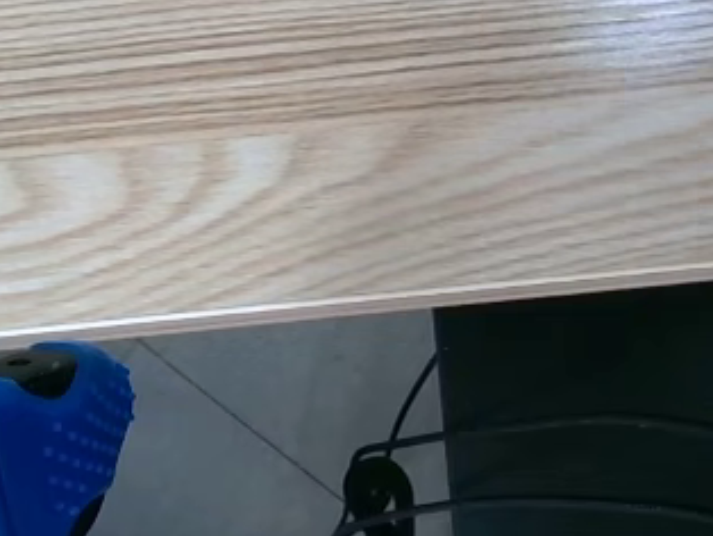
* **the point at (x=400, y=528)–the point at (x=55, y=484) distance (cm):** 34
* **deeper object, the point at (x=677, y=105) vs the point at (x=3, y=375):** point at (x=677, y=105)
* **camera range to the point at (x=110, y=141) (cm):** 18
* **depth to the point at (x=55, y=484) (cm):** 10
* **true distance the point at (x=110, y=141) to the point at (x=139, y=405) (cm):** 76
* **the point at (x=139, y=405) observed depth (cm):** 90
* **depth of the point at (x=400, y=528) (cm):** 42
